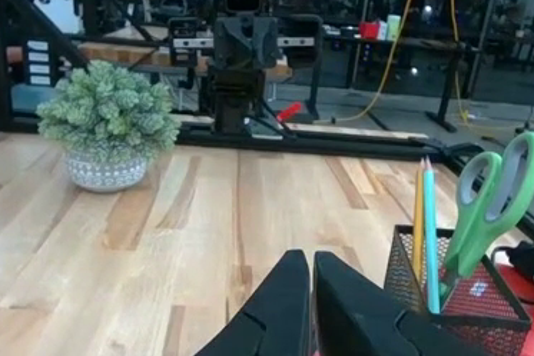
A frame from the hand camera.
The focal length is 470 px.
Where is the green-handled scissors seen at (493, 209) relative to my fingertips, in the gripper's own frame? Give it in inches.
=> 5.0 right, 2.3 down, 6.9 forward
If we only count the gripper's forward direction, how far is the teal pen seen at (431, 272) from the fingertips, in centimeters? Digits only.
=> 16.2
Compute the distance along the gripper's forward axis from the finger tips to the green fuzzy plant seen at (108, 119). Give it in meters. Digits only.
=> 0.390
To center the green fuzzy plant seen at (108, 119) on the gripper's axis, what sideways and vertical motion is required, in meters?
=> 0.188 left, 0.048 down
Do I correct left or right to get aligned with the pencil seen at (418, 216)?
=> right
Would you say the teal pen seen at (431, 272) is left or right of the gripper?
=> right
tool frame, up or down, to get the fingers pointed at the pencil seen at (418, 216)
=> down
